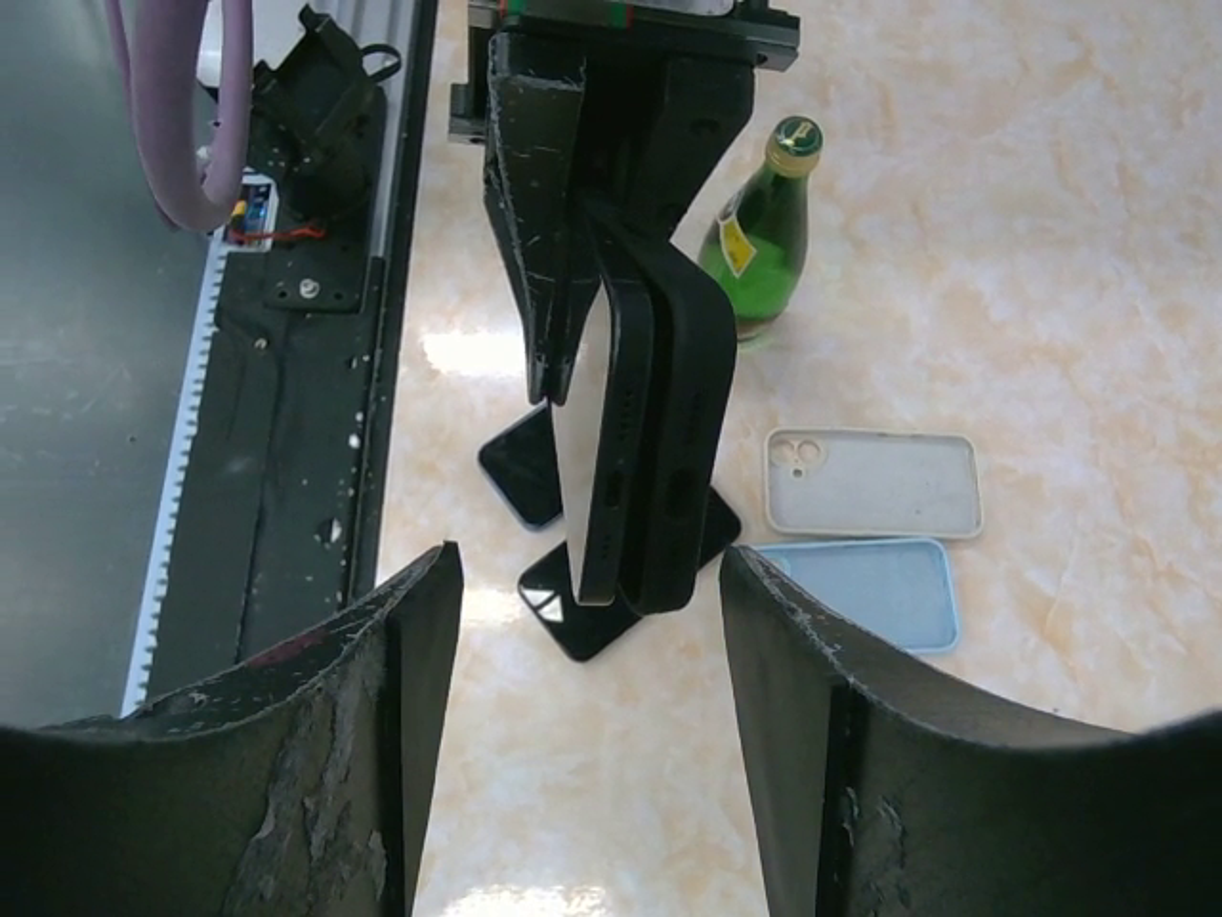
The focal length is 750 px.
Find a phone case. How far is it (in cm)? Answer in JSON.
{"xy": [833, 482], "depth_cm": 52.1}
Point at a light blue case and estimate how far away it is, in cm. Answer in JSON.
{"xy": [888, 583], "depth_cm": 50.1}
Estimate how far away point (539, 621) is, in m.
0.491
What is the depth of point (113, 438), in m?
0.511
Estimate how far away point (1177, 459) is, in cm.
53.6
